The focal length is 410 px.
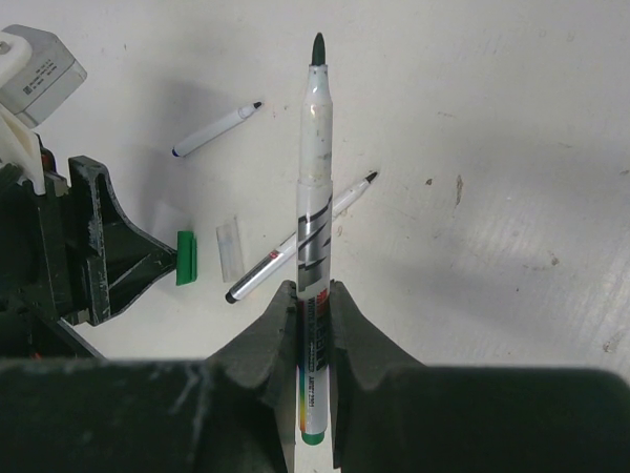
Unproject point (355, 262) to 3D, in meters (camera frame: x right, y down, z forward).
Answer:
(0.024, 0.015, 0.242)

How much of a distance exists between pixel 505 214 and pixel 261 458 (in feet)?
0.58

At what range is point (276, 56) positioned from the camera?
0.28 m

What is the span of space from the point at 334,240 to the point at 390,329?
62 millimetres

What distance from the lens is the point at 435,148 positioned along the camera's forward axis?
8.61 inches

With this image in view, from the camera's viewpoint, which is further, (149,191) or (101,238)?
(149,191)

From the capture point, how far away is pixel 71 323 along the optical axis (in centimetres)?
23.5

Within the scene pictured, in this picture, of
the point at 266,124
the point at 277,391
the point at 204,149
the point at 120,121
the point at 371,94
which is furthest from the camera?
the point at 120,121

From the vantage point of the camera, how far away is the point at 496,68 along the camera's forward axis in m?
0.20

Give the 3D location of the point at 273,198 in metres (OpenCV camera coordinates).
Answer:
(-0.028, -0.026, 0.274)

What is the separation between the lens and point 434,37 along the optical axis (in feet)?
0.72

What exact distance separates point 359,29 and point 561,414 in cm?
25.2

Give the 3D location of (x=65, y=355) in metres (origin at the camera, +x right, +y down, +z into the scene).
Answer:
(-0.240, 0.115, 0.390)

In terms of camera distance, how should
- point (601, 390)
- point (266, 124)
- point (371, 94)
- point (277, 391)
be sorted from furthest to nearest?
point (266, 124) > point (371, 94) > point (277, 391) > point (601, 390)

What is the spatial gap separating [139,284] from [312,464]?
0.539 ft

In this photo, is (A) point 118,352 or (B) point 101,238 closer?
(B) point 101,238

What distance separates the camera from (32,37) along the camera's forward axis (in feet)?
0.63

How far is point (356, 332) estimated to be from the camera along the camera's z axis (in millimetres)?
96

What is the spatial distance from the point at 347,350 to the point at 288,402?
0.02m

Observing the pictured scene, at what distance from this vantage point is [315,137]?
0.10m

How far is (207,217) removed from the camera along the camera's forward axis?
306 millimetres

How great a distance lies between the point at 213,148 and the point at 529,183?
0.697 ft

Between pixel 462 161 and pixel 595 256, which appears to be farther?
pixel 462 161
